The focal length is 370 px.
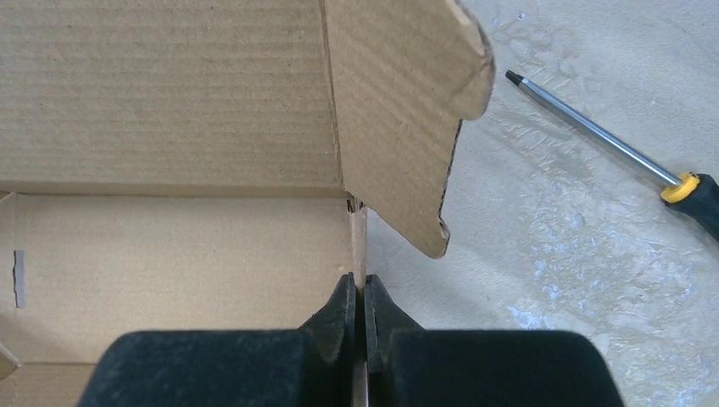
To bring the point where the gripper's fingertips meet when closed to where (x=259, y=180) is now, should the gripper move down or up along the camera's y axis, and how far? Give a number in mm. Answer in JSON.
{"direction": "up", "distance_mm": 36}

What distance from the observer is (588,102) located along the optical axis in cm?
19.3

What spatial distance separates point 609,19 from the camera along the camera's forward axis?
0.191m

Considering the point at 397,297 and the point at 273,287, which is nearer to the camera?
the point at 273,287

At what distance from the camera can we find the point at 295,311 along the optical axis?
184 millimetres

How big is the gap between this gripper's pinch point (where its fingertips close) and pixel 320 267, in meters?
0.039

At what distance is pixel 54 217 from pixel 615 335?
294 millimetres

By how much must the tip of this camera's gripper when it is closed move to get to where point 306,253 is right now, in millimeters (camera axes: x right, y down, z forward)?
(-27, -4, 32)

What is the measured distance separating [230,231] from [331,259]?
0.168ft

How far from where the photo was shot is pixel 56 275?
186mm

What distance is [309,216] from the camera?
17.6 centimetres

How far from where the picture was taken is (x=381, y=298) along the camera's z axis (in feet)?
0.373

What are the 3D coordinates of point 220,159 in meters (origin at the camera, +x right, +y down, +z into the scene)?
(-0.050, -0.017, 0.127)

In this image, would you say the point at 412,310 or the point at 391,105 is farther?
the point at 412,310

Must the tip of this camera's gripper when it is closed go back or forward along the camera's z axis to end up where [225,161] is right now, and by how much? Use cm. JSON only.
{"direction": "back", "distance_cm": 2.1}

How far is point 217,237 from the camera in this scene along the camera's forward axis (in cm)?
18.1

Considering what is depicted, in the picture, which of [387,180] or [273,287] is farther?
[273,287]

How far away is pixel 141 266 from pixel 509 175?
198mm

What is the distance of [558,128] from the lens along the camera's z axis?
0.641 feet

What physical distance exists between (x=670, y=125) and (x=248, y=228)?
0.220 metres

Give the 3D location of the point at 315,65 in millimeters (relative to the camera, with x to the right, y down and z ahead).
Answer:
(-13, -37, 94)

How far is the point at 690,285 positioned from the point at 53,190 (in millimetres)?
314

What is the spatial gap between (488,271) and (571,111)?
9.4 cm

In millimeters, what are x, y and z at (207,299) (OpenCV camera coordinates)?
(-81, 46, 186)

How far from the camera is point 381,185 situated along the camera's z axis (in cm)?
10.0
